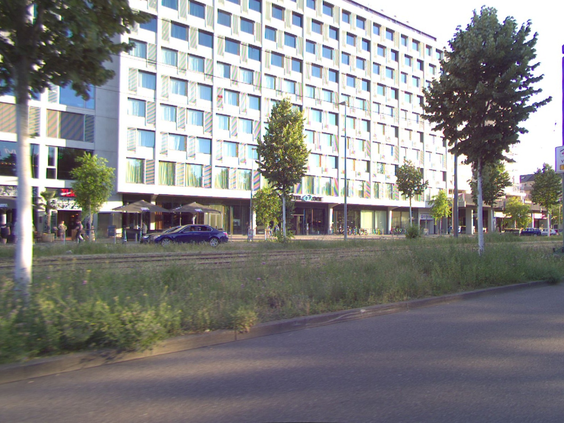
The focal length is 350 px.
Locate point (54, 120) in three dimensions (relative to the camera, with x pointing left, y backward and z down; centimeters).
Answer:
(2106, -3364, -816)

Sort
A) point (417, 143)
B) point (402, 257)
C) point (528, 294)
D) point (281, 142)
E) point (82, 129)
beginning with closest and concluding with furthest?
point (528, 294) < point (402, 257) < point (281, 142) < point (82, 129) < point (417, 143)

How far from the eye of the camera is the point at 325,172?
1798 inches

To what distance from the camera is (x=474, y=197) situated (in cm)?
934

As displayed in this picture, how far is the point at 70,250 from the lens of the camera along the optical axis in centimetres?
1372

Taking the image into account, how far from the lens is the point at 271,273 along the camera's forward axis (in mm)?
8286

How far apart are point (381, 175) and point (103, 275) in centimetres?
4811

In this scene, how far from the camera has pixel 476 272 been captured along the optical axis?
7376 mm

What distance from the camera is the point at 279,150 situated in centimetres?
1736

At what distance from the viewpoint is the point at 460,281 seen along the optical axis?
689 centimetres

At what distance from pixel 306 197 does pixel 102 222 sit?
2273 cm

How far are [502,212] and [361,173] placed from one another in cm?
2927

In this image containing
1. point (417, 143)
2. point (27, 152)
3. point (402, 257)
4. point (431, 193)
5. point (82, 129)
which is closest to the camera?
point (27, 152)

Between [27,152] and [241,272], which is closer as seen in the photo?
[27,152]

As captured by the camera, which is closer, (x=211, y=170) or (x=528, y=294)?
(x=528, y=294)

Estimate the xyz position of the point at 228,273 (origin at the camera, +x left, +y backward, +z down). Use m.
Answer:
(1.20, -7.86, 1.33)

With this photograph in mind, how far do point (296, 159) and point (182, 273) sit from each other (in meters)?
11.1

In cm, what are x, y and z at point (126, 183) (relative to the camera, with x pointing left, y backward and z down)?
(1488, -3432, -260)

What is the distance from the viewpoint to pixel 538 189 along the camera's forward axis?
33.1 m

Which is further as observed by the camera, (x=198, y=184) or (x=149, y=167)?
(x=198, y=184)

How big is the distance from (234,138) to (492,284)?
3534cm

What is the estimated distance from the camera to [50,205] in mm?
28261

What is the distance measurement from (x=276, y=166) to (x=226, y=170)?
22468 mm
